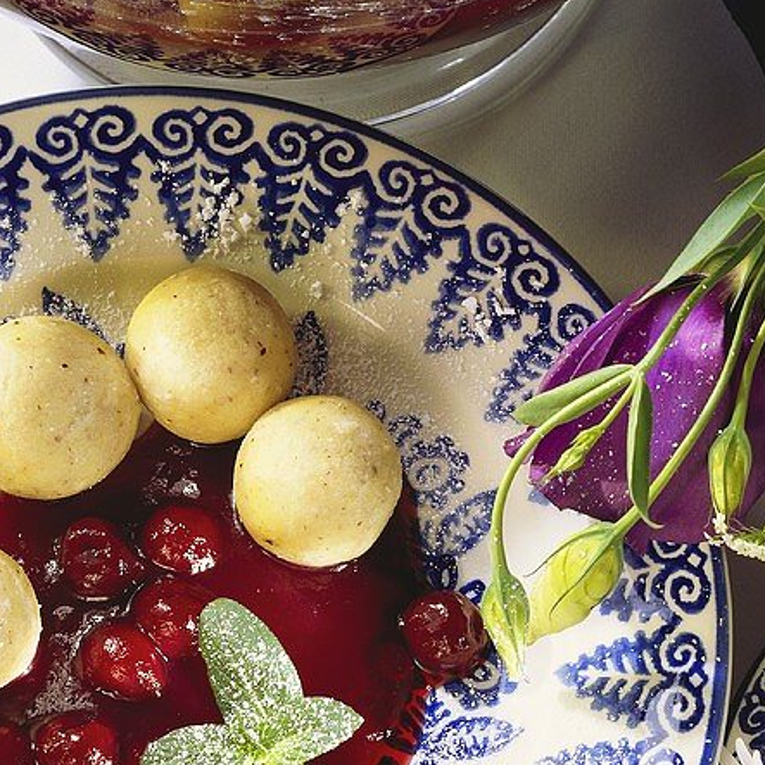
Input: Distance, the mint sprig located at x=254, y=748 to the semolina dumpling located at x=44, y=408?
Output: approximately 8.2 cm
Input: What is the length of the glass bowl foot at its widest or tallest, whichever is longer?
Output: approximately 11.4 cm
